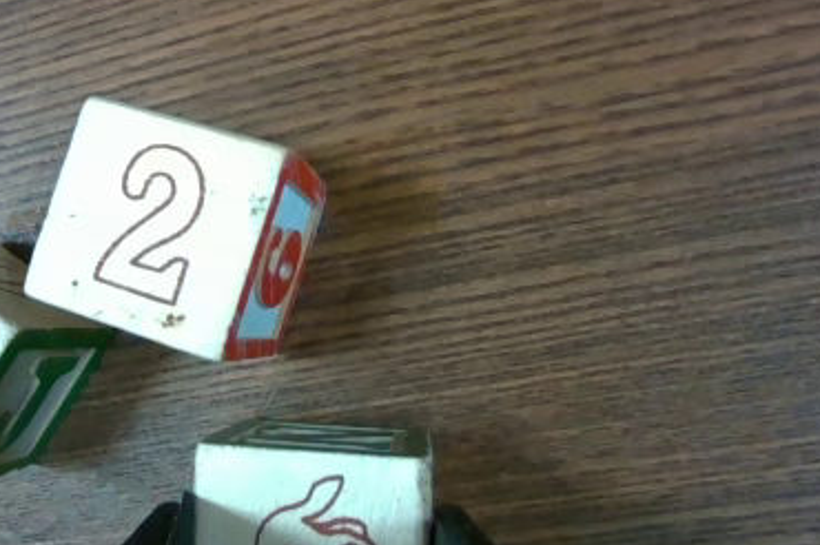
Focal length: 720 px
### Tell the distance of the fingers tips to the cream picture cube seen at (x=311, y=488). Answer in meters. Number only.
0.013

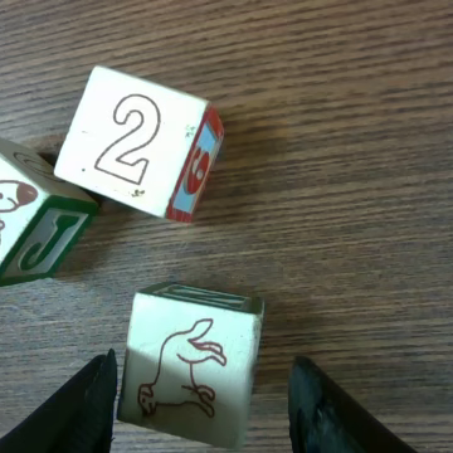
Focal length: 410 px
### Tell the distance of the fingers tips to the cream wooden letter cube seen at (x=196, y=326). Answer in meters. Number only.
0.014

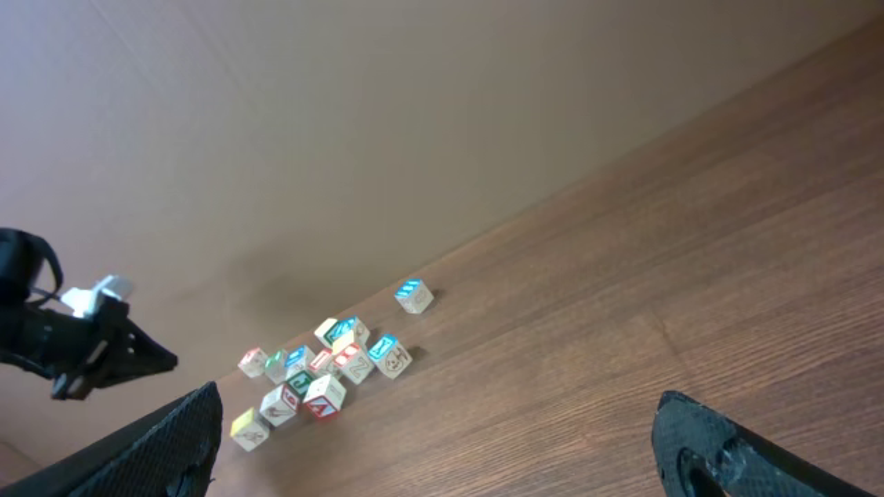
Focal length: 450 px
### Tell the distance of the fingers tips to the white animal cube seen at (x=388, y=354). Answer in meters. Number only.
0.376

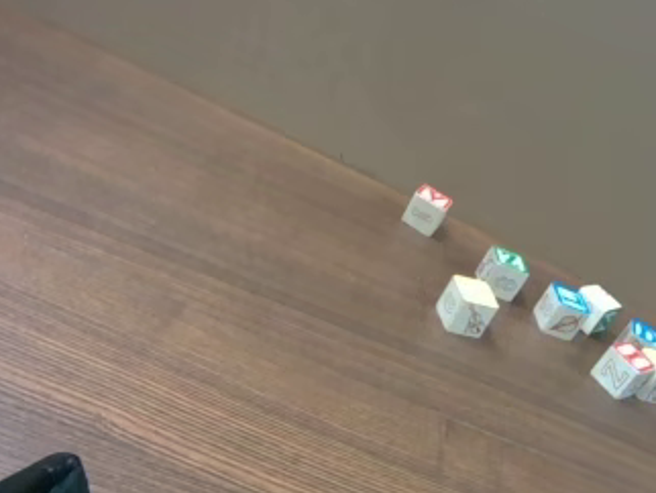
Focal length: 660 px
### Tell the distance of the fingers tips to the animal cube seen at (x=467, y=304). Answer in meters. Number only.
0.363

